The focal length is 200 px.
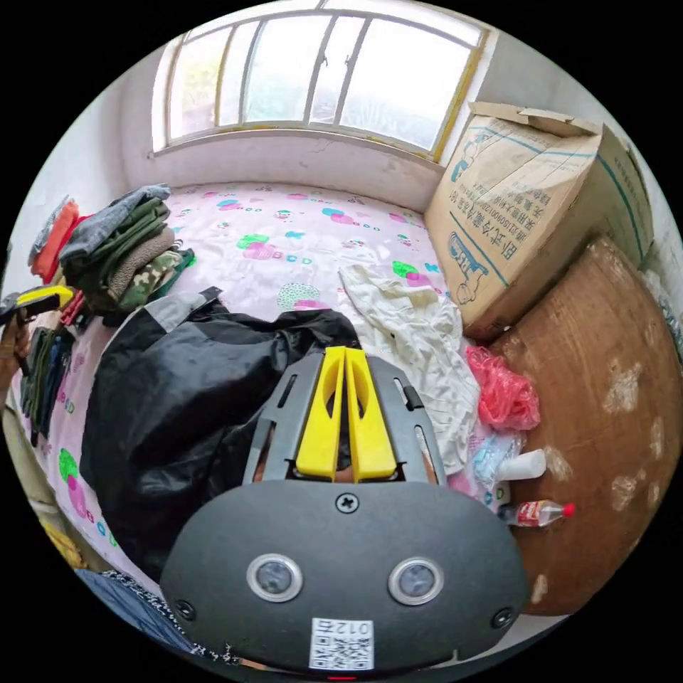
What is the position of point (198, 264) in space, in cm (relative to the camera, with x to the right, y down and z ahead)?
(-65.4, -37.3, 71.2)

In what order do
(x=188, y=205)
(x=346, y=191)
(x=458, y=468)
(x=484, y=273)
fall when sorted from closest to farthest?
(x=458, y=468)
(x=484, y=273)
(x=188, y=205)
(x=346, y=191)

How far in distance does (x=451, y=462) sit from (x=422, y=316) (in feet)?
1.746

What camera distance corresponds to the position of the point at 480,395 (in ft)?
1.982

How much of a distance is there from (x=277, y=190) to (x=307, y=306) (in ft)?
4.277

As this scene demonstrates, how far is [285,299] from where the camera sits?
70.0cm

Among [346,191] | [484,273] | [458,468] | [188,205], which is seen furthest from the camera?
[346,191]

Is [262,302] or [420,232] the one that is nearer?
[262,302]

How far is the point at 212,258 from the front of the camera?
741 millimetres

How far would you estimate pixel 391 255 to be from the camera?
3.268 ft

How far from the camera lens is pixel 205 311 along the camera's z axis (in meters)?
0.539

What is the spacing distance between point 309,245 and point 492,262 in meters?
0.822

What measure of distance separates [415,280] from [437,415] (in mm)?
665

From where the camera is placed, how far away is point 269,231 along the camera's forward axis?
90.6 centimetres

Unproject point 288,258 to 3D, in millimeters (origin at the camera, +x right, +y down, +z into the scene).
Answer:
(-244, -395, 819)

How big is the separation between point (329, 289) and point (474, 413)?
0.698 metres

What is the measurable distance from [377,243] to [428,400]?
2.914ft

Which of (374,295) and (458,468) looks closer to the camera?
(458,468)

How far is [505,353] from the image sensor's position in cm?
65.7

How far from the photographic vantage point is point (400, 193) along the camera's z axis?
1.358 meters

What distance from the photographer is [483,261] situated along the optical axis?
0.662 metres

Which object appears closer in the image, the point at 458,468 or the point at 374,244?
the point at 458,468

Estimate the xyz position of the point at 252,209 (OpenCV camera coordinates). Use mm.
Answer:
(-575, -876, 1014)
